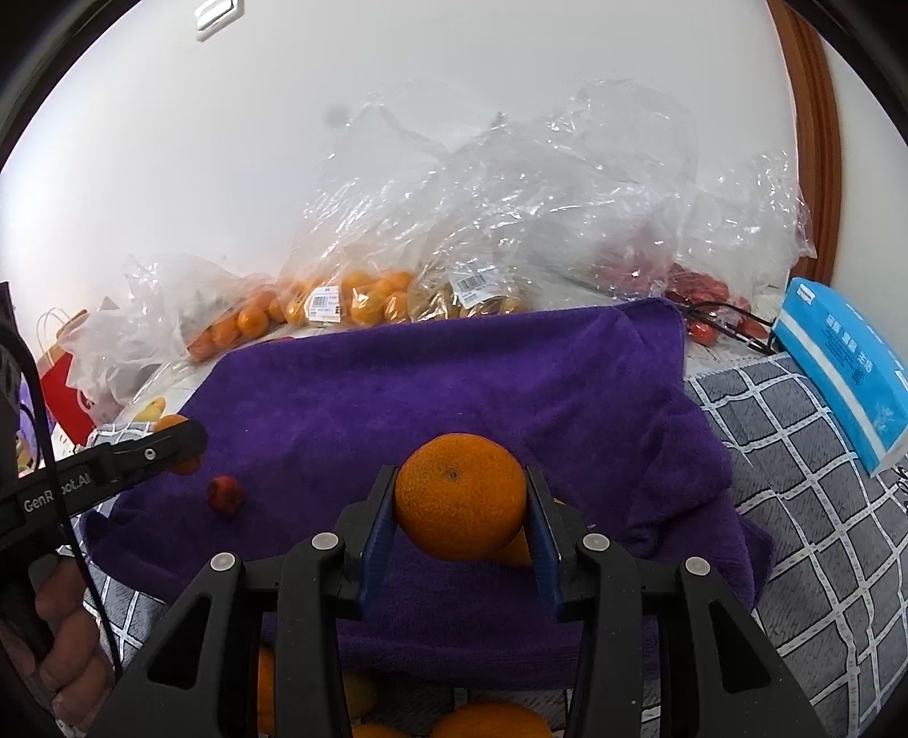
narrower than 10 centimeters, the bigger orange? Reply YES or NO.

YES.

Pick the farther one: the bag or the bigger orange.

bag

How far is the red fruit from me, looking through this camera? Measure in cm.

15.9

